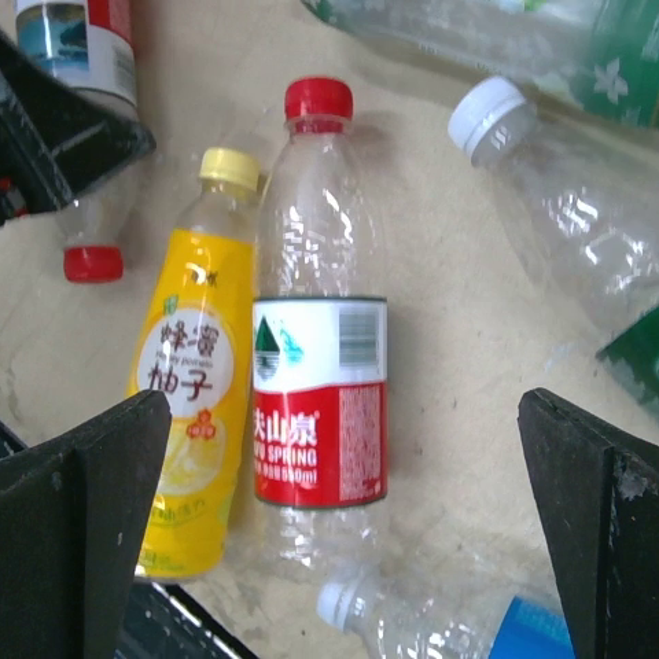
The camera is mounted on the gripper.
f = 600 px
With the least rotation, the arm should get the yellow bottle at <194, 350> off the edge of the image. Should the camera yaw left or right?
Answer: right
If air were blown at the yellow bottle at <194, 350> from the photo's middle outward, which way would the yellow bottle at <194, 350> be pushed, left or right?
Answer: left
